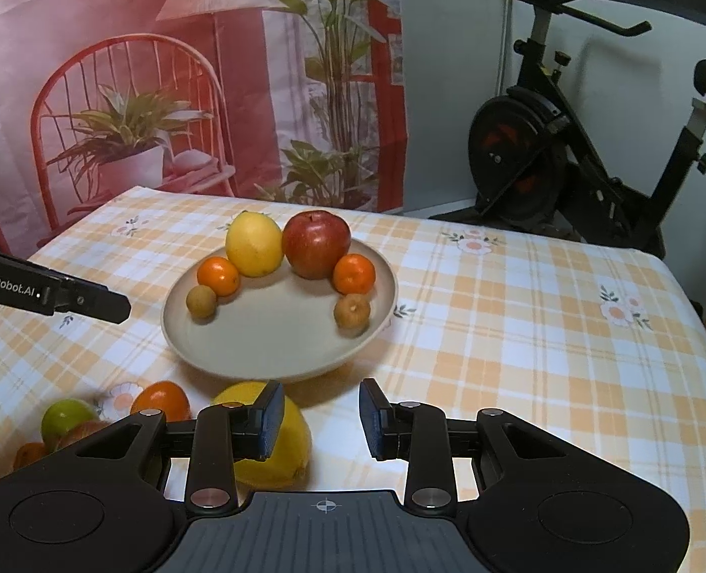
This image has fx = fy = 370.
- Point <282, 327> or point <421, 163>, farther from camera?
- point <421, 163>
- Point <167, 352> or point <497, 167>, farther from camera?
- point <497, 167>
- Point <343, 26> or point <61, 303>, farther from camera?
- point <343, 26>
